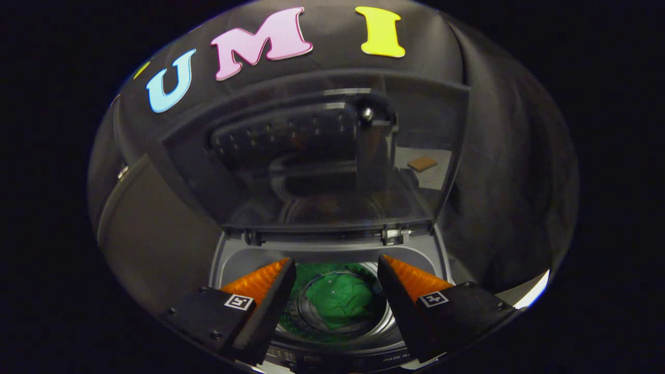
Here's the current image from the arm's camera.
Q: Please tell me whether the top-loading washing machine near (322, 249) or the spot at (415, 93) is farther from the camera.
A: The top-loading washing machine near (322, 249).
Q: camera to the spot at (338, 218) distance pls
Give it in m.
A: Approximately 0.251 m.
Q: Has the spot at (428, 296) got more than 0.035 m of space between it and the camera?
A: Yes.
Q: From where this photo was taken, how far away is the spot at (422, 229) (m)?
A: Approximately 0.270 m.
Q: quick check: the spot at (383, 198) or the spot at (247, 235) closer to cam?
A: The spot at (383, 198).
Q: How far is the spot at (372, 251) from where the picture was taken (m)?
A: Approximately 0.255 m.
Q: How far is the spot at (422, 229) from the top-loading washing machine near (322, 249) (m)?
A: Approximately 0.183 m.
